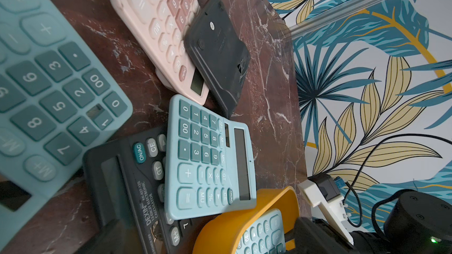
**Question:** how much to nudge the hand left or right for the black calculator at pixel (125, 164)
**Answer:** Left: 7cm

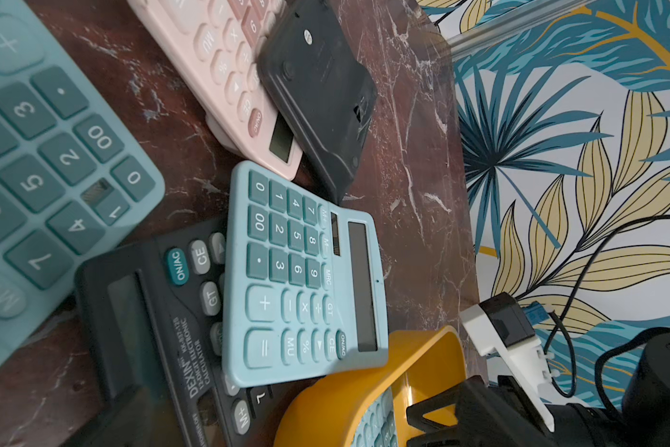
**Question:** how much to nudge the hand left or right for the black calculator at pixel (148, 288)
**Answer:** Left: 7cm

